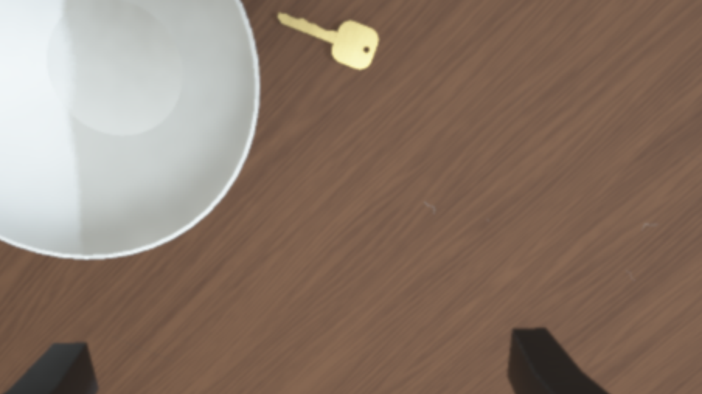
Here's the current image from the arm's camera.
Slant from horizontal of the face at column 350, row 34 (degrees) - 1°
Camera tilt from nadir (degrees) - 17°
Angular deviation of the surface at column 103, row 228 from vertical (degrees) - 24°
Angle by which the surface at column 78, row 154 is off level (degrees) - 39°
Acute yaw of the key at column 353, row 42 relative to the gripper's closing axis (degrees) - 22°
